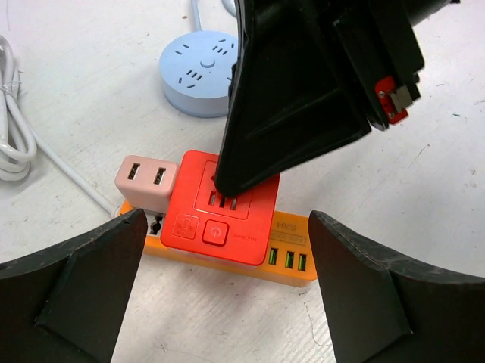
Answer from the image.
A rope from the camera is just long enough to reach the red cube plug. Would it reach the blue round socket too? No
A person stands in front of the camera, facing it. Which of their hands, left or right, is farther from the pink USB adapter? Left
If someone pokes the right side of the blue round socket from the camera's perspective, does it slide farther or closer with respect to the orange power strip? Farther
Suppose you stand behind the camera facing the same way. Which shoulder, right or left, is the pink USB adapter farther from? Right
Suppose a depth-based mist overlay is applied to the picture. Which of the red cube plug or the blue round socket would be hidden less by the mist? The red cube plug
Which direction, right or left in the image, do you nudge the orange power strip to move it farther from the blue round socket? Right
